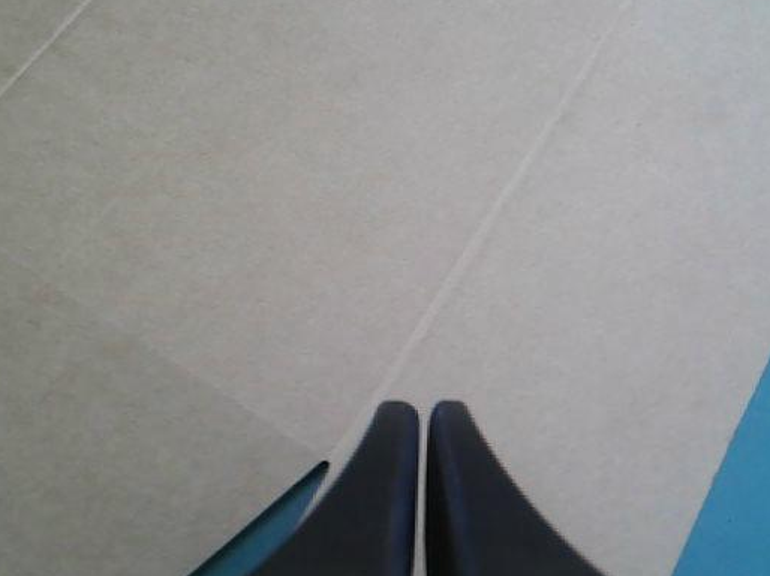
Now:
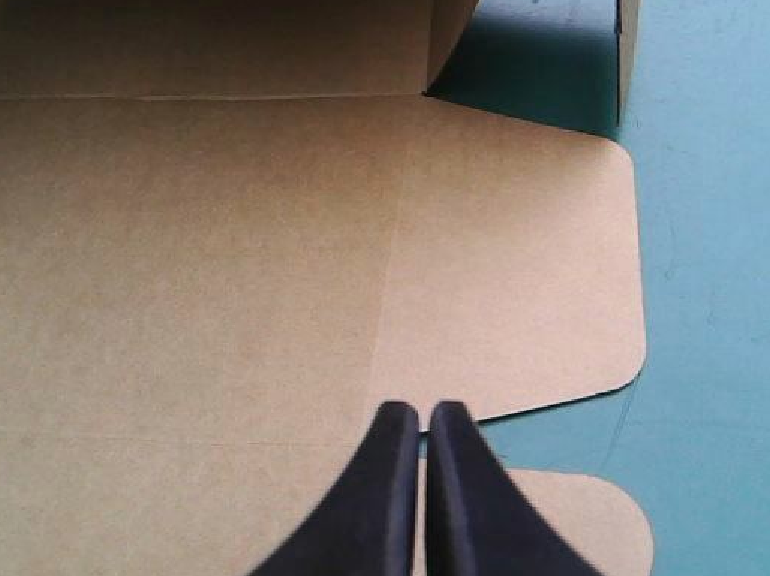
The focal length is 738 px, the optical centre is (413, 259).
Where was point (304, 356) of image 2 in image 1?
[375, 258]
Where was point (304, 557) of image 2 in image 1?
on the gripper
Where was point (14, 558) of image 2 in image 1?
[49, 423]
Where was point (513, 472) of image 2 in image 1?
[584, 432]
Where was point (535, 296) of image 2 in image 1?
[642, 237]
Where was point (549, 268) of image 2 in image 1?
[664, 205]
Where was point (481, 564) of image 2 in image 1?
on the gripper
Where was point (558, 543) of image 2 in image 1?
on the gripper
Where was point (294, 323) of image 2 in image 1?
[366, 216]
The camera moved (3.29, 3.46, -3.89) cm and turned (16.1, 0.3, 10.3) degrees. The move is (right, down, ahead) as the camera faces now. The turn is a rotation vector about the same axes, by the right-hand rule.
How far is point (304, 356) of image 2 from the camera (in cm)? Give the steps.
Same point in image 1: (375, 258)
Lens distortion: small
With the camera's turn undone = (375, 258) rotated by (-16.1, -0.3, -10.3) degrees = (389, 477)
Parallax in y = 477 - 356 = 121 px
Pixels from centre = 477 - 259 = 218 px
Depth = (focal length * move down - pixels from centre * move ahead) / parallax = (738 * 3.46 - 218 * (-3.89)) / 121 = (2553.48 - (-848.02)) / 121 = 3401.5 / 121 = 28.1 cm
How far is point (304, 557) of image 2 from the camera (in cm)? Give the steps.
Same point in image 1: it moves with the camera, so can't triangulate
Depth: about 7.5 cm
